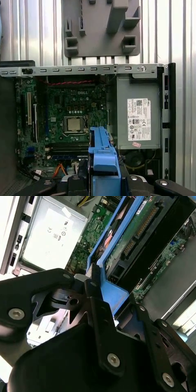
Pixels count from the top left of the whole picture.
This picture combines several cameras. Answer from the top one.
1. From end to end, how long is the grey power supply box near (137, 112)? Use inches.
Approximately 5.4 inches.
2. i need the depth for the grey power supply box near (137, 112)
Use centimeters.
I'd say 30.2 centimeters.
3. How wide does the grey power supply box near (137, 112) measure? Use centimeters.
9.0 centimeters, roughly.
